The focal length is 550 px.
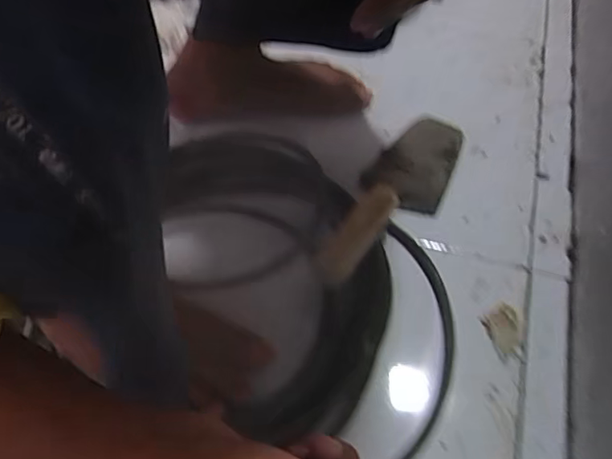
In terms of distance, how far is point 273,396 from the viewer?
47.0cm

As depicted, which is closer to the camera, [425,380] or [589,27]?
[425,380]

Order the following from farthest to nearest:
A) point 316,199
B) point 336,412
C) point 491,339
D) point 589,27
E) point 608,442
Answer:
point 589,27, point 316,199, point 491,339, point 336,412, point 608,442

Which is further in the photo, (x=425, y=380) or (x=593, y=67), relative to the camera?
(x=593, y=67)

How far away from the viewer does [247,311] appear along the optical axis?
0.52 m

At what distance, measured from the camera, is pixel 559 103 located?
71.4 centimetres

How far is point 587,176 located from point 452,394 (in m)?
0.29

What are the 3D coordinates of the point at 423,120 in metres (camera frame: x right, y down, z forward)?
(0.148, -0.136, 0.676)

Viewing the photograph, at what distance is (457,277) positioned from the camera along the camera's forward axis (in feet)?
1.78

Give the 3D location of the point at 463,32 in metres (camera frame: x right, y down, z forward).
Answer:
(0.234, -0.293, 0.799)

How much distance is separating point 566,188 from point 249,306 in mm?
389

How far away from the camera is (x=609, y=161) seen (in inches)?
20.89

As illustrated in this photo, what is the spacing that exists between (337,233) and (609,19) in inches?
21.14

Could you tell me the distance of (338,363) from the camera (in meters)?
0.48

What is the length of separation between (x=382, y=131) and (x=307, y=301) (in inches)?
10.56

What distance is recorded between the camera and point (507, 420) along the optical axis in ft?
1.51

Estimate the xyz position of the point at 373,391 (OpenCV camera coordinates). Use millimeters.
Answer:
(60, 145, 492)

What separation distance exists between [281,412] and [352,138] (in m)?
0.34

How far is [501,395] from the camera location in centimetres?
47.2

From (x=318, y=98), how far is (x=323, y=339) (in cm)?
33.6

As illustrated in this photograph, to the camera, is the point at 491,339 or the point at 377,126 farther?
the point at 377,126

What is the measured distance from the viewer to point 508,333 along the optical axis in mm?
505

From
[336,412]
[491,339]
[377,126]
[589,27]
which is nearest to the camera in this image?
[336,412]
